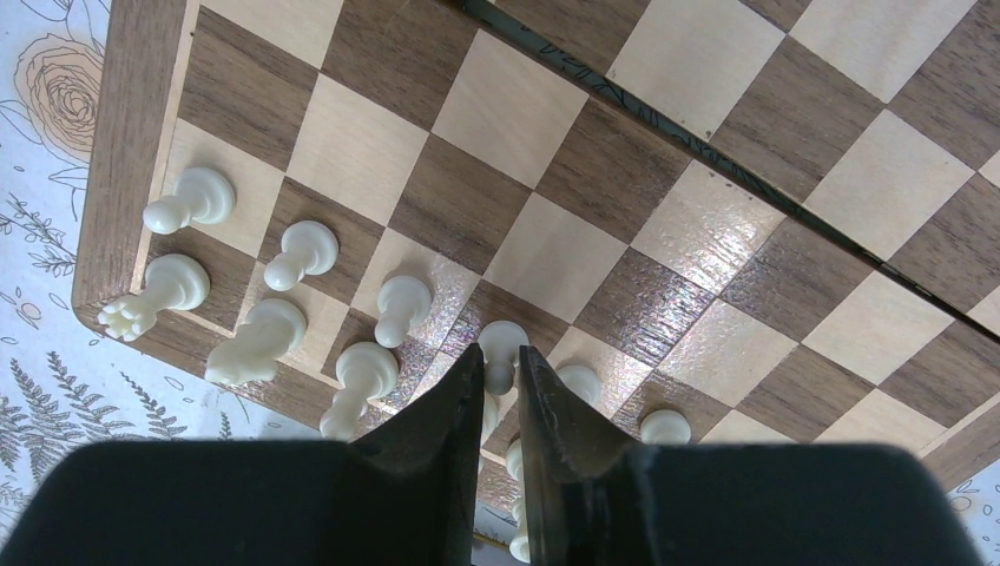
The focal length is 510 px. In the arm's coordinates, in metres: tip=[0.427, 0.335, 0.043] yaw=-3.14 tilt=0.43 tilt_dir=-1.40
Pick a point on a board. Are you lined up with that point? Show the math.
Board: at (118, 176)
Spot straight below the gripper: (503, 344)
Offset right in the image: about -0.110 m
Offset up in the image: about 0.049 m
Image right, in the arm's axes = (cos(yaw), sin(yaw)) = (cos(-3.14), sin(-3.14)) = (-1.000, -0.002)
Image up, in the arm's axes = (-sin(yaw), cos(yaw)) = (0.002, -1.000)
Move = offset right * image right + offset up * image up = -0.110 * (-1.000, -0.002) + 0.049 * (0.002, -1.000) = (0.110, -0.049) m
Goal = tip + move = (0.427, 0.335) + (0.110, -0.049) = (0.537, 0.286) m
Length of the move = sqrt(0.110^2 + (-0.049)^2) = 0.120 m
Lined up (within 0.02 m)? 0.120 >= 0.02, so no
